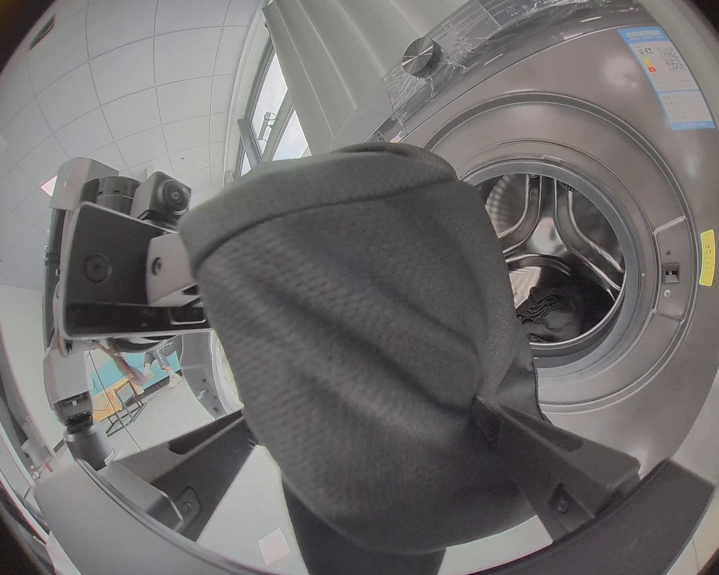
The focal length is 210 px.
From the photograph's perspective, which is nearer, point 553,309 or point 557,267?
point 553,309

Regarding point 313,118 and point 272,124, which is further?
point 272,124

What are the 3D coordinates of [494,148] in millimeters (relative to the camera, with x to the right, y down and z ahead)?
(156, -166, 197)

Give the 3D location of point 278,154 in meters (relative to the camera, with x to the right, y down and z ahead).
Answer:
(-0.883, -1.425, 2.002)

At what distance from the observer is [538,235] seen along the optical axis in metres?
0.390

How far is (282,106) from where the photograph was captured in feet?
5.009

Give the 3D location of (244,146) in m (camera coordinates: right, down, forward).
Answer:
(-1.489, -1.807, 2.274)

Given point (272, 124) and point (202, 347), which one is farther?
point (272, 124)

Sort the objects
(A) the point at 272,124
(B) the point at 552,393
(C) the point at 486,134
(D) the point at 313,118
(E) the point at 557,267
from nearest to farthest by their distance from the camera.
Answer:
1. (C) the point at 486,134
2. (B) the point at 552,393
3. (E) the point at 557,267
4. (D) the point at 313,118
5. (A) the point at 272,124

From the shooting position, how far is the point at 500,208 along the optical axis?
1.471ft

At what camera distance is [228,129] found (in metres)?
2.244

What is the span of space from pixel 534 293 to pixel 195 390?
28.50 inches

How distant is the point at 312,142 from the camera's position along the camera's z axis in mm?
1045

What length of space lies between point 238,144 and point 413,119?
143.06 inches

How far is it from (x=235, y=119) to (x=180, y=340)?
320.0 centimetres

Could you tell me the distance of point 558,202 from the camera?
1.070 feet

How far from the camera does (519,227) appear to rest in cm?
42.2

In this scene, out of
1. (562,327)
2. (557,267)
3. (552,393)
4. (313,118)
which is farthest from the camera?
(313,118)

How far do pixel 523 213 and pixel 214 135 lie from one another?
11.506 ft

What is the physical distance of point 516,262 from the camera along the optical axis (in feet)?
1.549

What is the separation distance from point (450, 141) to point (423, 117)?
0.177 feet

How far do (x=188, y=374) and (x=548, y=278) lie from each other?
787 millimetres

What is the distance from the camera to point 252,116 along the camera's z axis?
2100 mm
